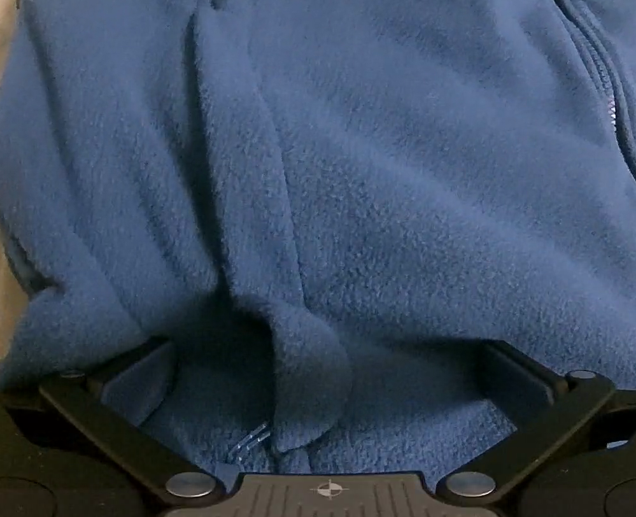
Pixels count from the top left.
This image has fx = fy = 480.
Depth of the spot at pixel x=377, y=328 from the viewer? Measure in centimetres.
12.4 cm
The spot at pixel x=81, y=14 and the spot at pixel x=18, y=247: which one is nearer to the camera?
The spot at pixel x=18, y=247
So how far away from us is the spot at pixel x=46, y=126 in this picture? Measure in centimetres.
11.7 cm
